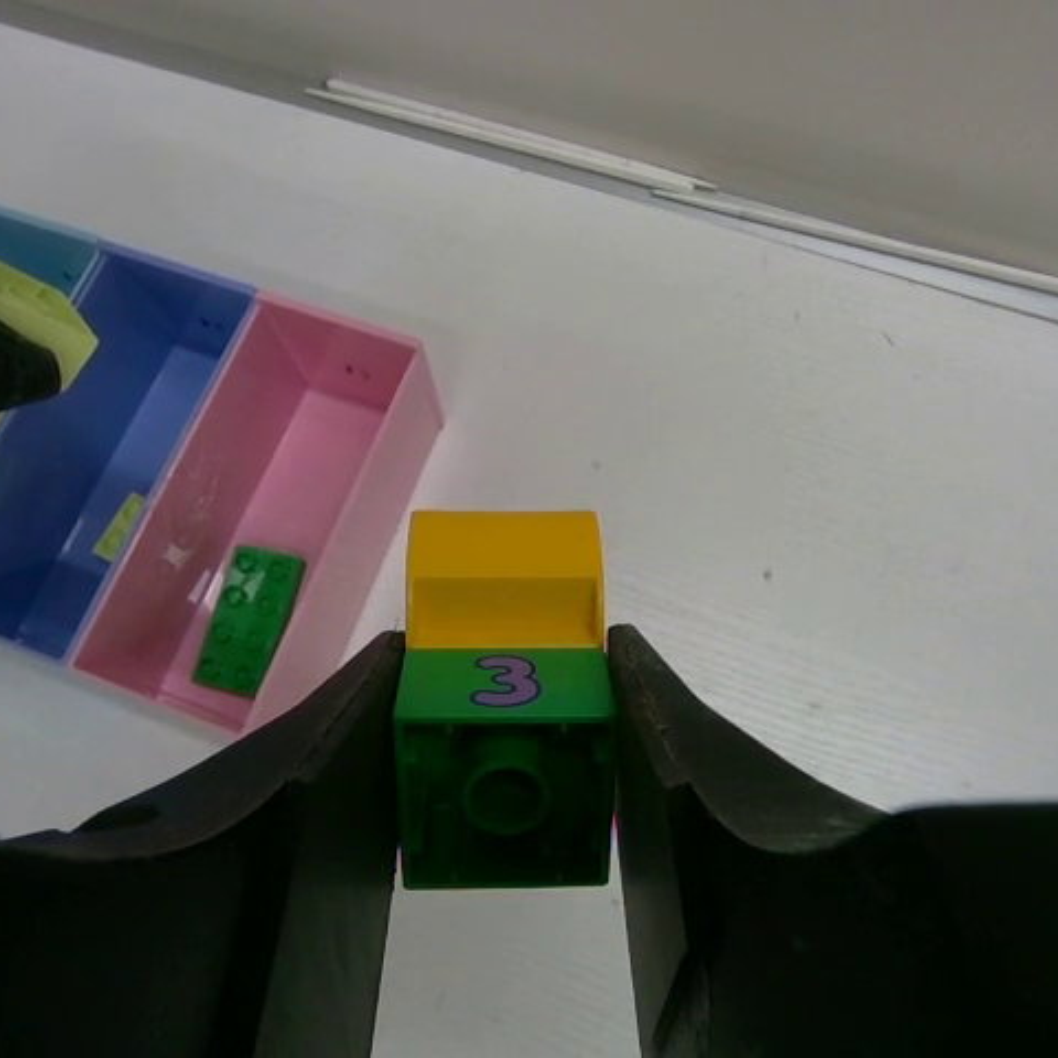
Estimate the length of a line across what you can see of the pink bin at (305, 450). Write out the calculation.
Physical size ≈ 18.1 cm
Edge pixels: (178, 709), (374, 329)
Size in the image = √((374 − 178)² + (709 − 329)²) = 428 px
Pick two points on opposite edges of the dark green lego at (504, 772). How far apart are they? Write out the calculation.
Physical size ≈ 3.4 cm
Edge pixels: (504, 649), (504, 887)
Size in the image = 887 − 649 = 238 px
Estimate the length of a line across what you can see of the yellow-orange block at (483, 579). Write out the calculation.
Physical size ≈ 3.1 cm
Edge pixels: (408, 579), (602, 579)
Size in the image = 602 − 408 = 194 px
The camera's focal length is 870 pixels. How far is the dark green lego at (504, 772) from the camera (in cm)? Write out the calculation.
Distance = focal length × physical size ÷ size in the image = 870 × 3.4 ÷ 238 = 12.4 cm
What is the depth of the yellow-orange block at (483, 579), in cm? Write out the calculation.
Distance = focal length × physical size ÷ size in the image = 870 × 3.1 ÷ 194 = 13.9 cm
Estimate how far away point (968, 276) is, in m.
0.438
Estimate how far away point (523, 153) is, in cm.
47.4
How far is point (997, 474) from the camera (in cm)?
40.2
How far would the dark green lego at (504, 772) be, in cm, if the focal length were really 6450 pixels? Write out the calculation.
Distance = focal length × physical size ÷ size in the image = 6450 × 3.4 ÷ 238 = 92.1 cm
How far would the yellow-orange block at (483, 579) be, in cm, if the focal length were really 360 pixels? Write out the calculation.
Distance = focal length × physical size ÷ size in the image = 360 × 3.1 ÷ 194 = 5.8 cm
